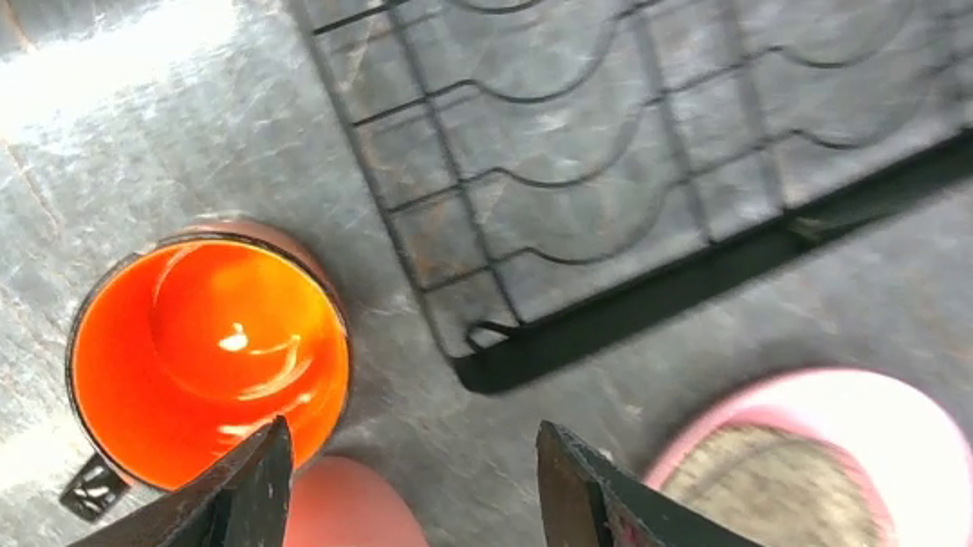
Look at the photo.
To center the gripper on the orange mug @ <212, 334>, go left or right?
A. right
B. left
B. left
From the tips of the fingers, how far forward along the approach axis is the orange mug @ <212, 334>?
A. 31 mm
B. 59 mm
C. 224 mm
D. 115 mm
D. 115 mm
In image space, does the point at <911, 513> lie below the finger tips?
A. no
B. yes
B. yes
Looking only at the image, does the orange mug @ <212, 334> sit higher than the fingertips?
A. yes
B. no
A. yes
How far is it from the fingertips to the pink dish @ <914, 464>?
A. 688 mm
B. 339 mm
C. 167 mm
B. 339 mm
